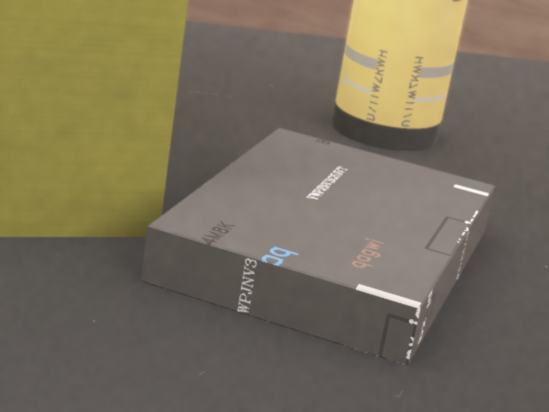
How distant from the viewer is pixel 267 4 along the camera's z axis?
324.8 centimetres

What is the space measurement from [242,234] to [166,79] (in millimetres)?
79

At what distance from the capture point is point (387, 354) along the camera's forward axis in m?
0.483

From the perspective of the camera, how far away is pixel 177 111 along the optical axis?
73.0cm

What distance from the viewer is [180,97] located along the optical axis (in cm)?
75.5

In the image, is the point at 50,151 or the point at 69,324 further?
the point at 50,151

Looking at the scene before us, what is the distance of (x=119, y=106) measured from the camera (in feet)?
1.727

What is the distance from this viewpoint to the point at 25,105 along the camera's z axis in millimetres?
513

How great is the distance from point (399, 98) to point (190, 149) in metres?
0.132

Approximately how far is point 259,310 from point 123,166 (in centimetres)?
9.7

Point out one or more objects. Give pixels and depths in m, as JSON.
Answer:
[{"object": "box", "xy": [323, 242], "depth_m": 0.514}]

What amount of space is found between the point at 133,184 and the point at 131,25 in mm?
76

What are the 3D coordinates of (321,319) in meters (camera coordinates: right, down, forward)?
(0.019, 0.047, 0.489)

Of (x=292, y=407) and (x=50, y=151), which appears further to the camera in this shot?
(x=50, y=151)

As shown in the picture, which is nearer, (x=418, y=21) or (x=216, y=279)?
(x=216, y=279)

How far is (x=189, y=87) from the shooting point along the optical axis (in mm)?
777

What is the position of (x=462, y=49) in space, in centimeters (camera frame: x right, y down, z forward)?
(48.8, -40.6, 307.3)

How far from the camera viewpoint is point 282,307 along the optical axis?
49.4 centimetres
